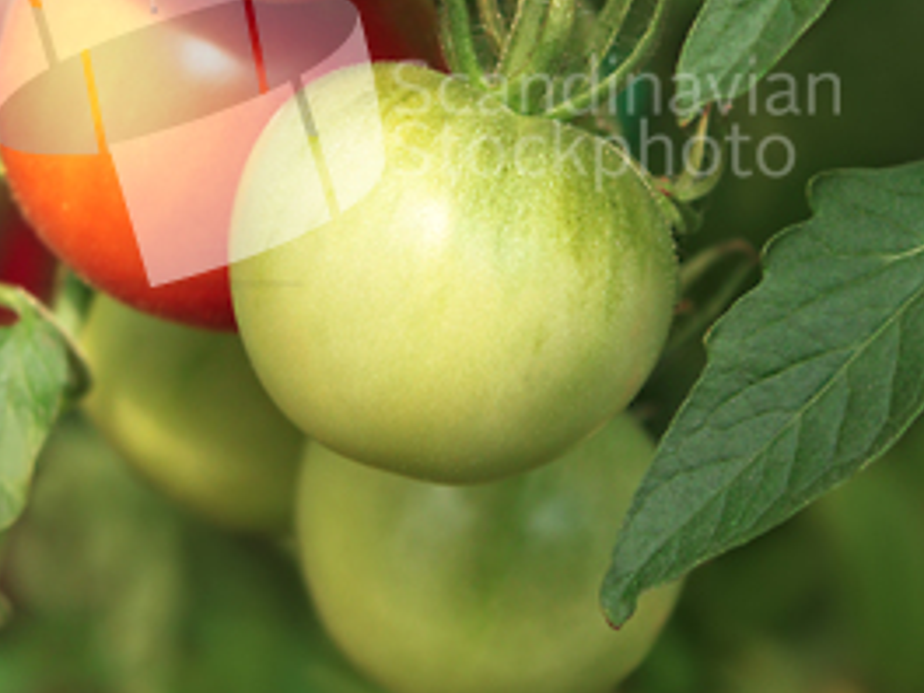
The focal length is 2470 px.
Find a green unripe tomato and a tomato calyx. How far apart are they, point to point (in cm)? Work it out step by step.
Green unripe tomato: at (446, 274), depth ≈ 32.9 cm
Tomato calyx: at (561, 26), depth ≈ 35.6 cm
Gap in the image plane ≈ 3.8 cm
Depth gap = 35.6 - 32.9 = 2.7 cm
Total distance = √(gap in the image plane² + depth gap²) = √(3.8² + 2.7²) = 4.7 cm
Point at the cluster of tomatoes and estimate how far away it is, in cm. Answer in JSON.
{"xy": [351, 194], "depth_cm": 33.5}
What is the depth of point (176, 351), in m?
0.43
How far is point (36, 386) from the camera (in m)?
0.38
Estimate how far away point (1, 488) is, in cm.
37.1
